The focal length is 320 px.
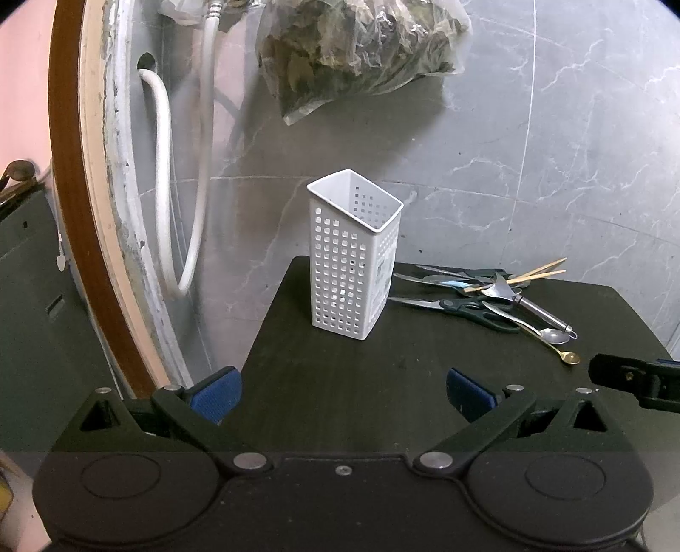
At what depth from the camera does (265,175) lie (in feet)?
1.579

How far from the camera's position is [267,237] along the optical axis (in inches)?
21.24

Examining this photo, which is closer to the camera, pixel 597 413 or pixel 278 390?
pixel 597 413

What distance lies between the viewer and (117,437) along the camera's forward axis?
0.057 meters

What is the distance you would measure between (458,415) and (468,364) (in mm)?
79

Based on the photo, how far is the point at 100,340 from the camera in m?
0.703

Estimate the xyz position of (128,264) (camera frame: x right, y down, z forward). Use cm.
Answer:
(-35.2, -4.2, 43.5)

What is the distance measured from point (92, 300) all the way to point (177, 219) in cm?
23.2

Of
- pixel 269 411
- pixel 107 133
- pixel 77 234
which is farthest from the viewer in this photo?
pixel 77 234

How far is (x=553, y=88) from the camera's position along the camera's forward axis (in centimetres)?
35.2

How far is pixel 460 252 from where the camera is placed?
0.525 metres

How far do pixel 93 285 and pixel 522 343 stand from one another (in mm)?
696

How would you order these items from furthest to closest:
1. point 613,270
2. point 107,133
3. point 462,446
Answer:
1. point 613,270
2. point 107,133
3. point 462,446

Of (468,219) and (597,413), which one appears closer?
(597,413)

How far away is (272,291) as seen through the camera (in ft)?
1.955

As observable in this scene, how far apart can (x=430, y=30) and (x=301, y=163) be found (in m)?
0.283

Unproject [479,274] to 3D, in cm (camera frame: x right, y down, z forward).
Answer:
(23.0, -2.6, 50.6)

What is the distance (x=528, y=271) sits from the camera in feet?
1.737

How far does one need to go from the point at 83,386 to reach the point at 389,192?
3.037 feet

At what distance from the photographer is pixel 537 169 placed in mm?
432

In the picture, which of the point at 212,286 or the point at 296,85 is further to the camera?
the point at 212,286

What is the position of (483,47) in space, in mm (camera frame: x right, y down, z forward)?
(210, -365, 340)

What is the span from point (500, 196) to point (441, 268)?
0.163 meters
